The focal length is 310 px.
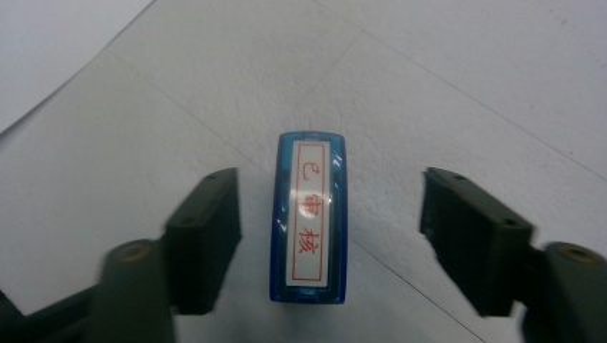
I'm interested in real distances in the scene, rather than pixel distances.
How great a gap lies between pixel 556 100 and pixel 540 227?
0.07m

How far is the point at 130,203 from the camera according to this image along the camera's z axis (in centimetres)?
14.0

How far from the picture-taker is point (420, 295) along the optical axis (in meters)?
0.13

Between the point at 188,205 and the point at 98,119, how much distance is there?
11.1 centimetres

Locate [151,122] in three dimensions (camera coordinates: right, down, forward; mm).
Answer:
(-74, -24, 151)

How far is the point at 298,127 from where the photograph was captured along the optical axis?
14.9 cm

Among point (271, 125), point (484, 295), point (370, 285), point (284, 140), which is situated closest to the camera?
point (484, 295)

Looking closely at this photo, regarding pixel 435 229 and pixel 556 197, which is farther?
pixel 556 197

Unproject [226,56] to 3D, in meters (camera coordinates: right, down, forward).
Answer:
(-0.039, -0.059, 0.161)

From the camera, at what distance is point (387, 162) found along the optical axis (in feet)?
0.47

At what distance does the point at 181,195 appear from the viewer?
5.55 inches

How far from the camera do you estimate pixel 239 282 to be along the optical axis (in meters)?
0.13

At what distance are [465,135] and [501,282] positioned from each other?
0.10 metres

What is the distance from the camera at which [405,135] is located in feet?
0.48

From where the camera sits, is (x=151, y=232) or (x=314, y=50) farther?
(x=314, y=50)

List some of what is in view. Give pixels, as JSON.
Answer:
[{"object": "small blue stamp", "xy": [309, 220]}]

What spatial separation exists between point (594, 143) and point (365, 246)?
12.0 cm

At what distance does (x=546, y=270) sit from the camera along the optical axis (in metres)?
0.06
